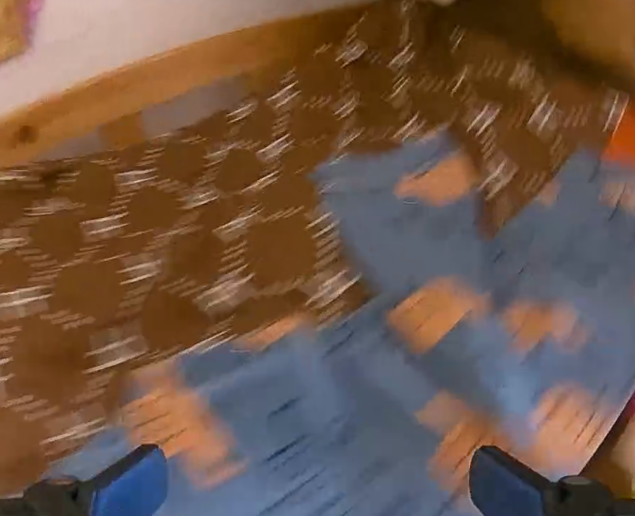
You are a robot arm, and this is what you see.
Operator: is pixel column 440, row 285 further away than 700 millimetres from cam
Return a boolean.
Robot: false
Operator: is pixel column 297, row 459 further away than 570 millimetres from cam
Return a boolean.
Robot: false
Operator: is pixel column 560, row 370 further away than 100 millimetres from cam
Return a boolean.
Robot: true
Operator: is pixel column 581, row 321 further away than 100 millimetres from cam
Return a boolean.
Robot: true
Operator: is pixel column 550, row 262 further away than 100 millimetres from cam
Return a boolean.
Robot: true
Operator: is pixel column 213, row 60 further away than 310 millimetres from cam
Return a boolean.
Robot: true
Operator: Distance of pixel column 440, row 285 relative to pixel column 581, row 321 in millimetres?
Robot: 99
